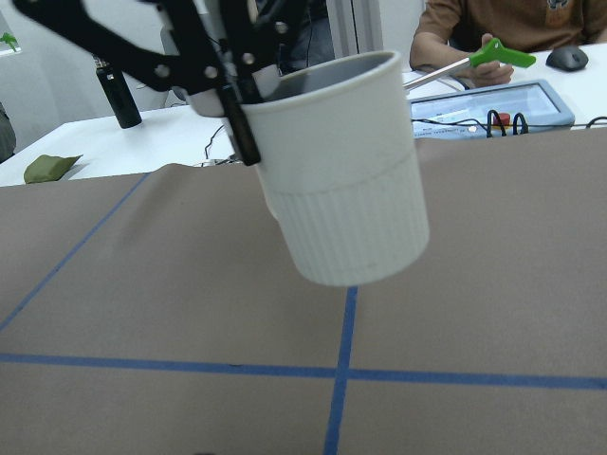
**Along the viewing direction, how far away is the point at x=59, y=357 in inches?**
17.0 inches

**Which is nearer to us in this shot, the point at x=161, y=304 or the point at x=264, y=109?**
The point at x=264, y=109

**I wonder if the point at x=262, y=298 is further away from the camera than the point at x=457, y=193. Return a boolean.**
False

**Camera-to-point at x=328, y=113 range in inches?**
8.8 inches

**Say whether the point at x=140, y=125 is located less than 100 inches from the camera that shot this. Return a boolean.**
True

**How far is it from the point at x=59, y=357 over to the point at x=457, y=193 in inches?**
18.4 inches

**Find the distance between the point at x=140, y=125 and the point at x=328, y=113. (Unit: inches)**
50.8 inches

**Q: distance between the point at x=262, y=298 and the point at x=264, y=109 in inches?**
10.1 inches

